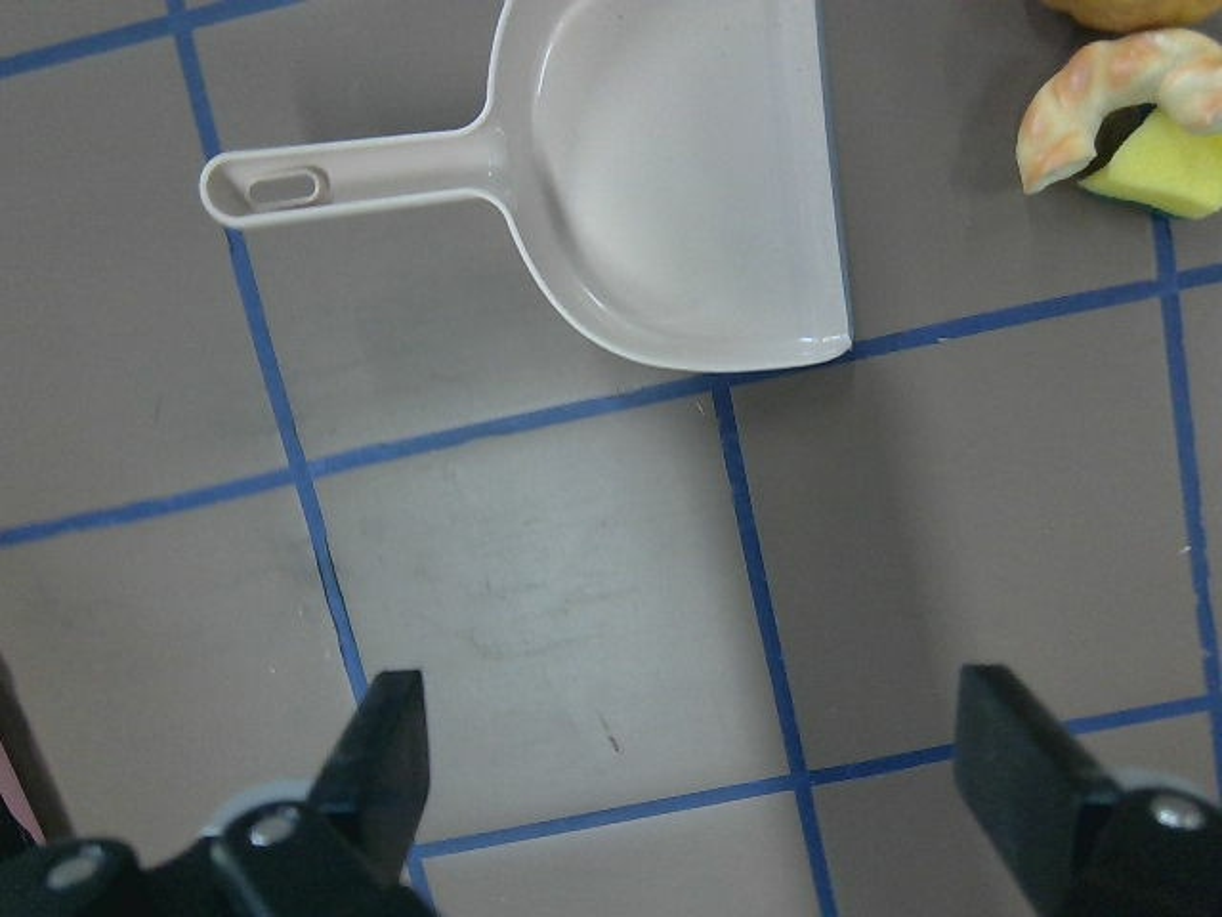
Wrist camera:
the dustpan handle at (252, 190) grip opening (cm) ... 3.2
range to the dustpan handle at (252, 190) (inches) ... 15.5
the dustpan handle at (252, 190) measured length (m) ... 0.128
